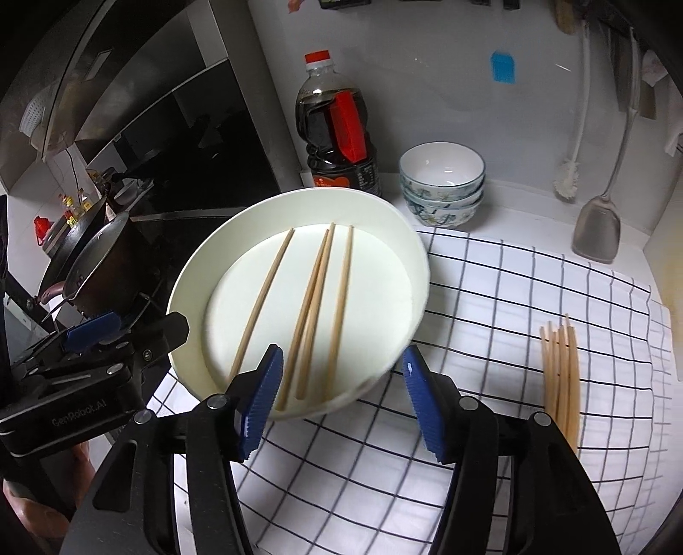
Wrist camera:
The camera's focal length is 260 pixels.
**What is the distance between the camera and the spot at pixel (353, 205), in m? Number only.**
0.324

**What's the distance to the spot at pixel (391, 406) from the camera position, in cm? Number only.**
23.2

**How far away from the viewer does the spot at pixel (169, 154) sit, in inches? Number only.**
16.1

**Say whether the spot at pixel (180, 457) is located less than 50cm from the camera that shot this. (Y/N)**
Y

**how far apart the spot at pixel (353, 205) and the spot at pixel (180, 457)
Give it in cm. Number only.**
38.2

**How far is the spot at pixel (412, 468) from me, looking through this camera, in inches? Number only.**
7.6

